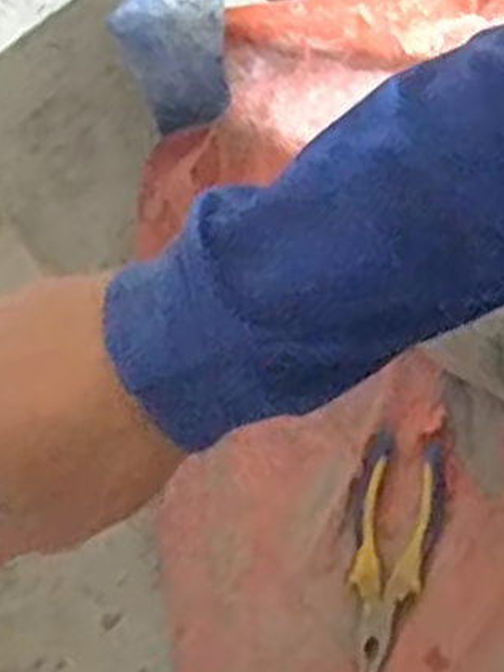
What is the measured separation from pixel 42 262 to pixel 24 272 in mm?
15

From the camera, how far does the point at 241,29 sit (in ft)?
2.53

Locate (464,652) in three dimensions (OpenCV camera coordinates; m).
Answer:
(0.143, 0.208, 0.727)

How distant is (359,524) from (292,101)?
0.34 meters

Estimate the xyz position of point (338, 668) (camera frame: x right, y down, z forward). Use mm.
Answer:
(58, 212, 717)

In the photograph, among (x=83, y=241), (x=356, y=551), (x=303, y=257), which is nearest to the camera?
(x=303, y=257)

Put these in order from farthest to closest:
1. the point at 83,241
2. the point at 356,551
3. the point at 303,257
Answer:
1. the point at 83,241
2. the point at 356,551
3. the point at 303,257

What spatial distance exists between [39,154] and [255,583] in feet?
1.23

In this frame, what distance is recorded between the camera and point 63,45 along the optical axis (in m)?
0.86

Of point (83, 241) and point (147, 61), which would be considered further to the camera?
point (83, 241)

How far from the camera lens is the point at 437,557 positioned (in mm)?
746

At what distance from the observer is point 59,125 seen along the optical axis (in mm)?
859

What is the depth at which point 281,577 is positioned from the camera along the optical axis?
0.74m

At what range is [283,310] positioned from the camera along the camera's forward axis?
29.1cm

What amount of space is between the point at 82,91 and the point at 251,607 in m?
0.42

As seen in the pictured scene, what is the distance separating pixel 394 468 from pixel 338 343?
47.8cm

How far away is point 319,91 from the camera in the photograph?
847 mm

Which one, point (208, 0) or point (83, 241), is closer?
point (208, 0)

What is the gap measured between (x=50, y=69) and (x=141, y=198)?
0.14 meters

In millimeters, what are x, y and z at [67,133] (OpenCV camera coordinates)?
(-148, -163, 857)

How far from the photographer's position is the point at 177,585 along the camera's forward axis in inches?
29.76

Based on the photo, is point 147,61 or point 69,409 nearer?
point 69,409

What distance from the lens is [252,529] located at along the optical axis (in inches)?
29.98
